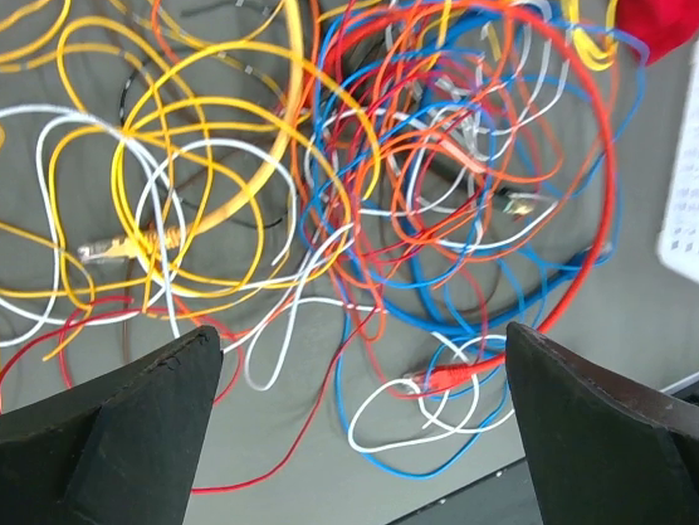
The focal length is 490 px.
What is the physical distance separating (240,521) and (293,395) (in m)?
0.081

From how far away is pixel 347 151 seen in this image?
0.885 feet

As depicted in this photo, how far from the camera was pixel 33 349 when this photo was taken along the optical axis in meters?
0.224

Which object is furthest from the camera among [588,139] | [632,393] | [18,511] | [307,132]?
[588,139]

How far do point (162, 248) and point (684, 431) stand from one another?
0.207m

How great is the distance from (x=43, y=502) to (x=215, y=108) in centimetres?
20.3

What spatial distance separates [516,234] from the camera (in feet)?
1.118

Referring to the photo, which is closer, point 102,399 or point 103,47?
point 102,399

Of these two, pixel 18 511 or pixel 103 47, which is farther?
pixel 103 47

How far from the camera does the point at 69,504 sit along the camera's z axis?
74 mm

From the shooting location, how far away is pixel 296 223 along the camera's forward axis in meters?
0.268

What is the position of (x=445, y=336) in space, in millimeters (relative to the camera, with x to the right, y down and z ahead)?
(64, 50, 327)

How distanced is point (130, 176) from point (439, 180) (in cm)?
17.4

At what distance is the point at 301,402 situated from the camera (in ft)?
0.950

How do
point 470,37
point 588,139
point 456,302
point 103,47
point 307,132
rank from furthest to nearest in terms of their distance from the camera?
1. point 588,139
2. point 456,302
3. point 470,37
4. point 307,132
5. point 103,47

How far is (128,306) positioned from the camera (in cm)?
23.7

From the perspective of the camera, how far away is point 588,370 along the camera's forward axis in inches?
4.04

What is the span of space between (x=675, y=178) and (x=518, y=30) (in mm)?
196

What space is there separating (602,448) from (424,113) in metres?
0.230

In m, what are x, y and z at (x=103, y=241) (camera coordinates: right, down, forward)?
(-0.114, -0.010, 0.228)

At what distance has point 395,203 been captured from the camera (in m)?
0.269

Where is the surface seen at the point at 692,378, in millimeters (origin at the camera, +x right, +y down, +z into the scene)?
(342, 115, 477)

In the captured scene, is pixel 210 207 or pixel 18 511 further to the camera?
pixel 210 207
